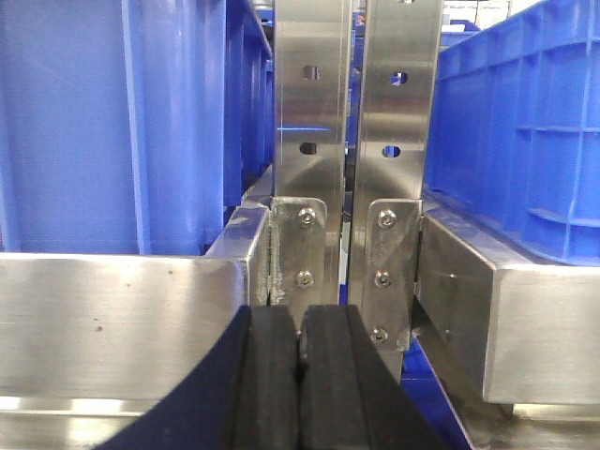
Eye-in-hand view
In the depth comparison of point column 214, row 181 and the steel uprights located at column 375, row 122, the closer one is point column 214, row 181.
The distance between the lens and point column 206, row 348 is 228 mm.
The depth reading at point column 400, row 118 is 325 mm.
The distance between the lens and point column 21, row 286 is 215 mm.
